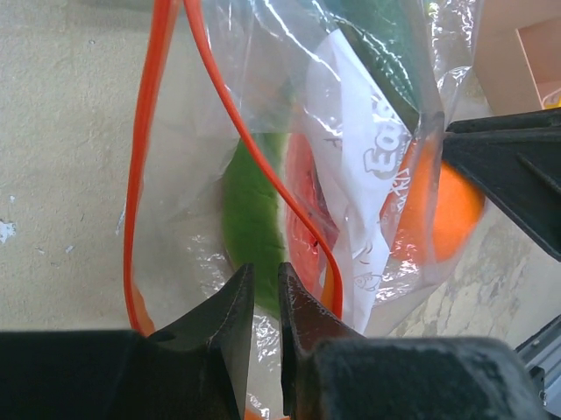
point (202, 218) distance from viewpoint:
6.9 inches
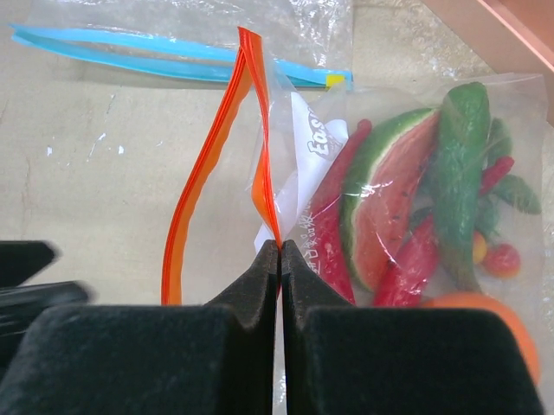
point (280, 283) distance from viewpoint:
4.0 inches
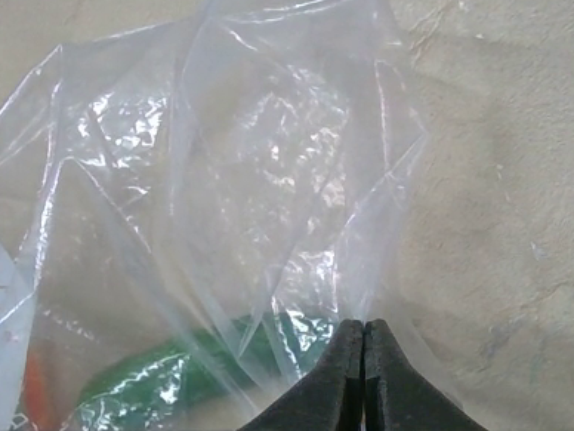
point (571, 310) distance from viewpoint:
6.3 inches
